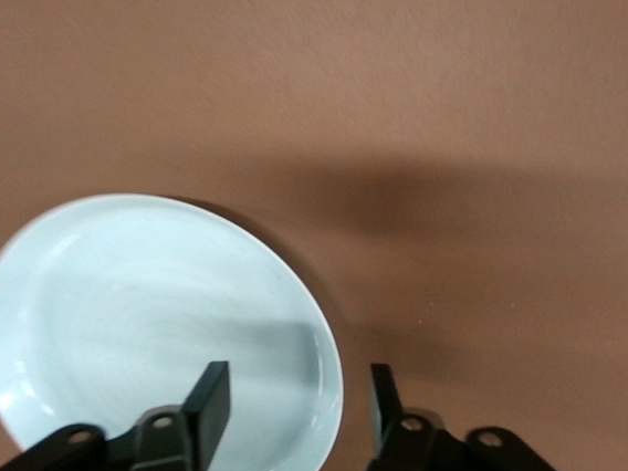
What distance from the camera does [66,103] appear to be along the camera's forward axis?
194 mm

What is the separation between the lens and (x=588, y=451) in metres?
0.20

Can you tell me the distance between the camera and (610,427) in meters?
0.20

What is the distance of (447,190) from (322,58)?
2.96 inches

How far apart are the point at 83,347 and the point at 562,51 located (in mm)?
261

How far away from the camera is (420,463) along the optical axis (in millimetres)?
97

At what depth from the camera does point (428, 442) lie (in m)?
0.11

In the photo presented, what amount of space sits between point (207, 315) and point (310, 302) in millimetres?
54

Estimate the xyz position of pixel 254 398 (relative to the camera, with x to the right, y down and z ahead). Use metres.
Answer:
(-0.030, 0.083, 0.219)

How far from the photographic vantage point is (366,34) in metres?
0.17

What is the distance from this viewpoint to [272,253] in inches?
7.50

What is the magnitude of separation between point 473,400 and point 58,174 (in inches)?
8.88

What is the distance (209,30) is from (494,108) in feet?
0.40

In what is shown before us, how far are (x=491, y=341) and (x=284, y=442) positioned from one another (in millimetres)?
117

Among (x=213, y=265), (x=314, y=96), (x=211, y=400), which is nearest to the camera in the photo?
(x=211, y=400)

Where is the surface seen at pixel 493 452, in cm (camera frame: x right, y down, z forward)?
(4.3, 5.2, 10.0)

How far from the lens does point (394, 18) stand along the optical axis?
16.4 centimetres

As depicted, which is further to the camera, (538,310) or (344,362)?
(344,362)

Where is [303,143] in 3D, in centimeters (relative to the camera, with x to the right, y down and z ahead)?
(-0.4, -3.9, 18.3)

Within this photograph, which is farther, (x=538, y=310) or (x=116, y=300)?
(x=116, y=300)

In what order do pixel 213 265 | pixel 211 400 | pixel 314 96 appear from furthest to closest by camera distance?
1. pixel 213 265
2. pixel 314 96
3. pixel 211 400

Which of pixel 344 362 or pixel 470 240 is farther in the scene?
pixel 344 362

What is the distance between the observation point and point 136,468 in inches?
3.74
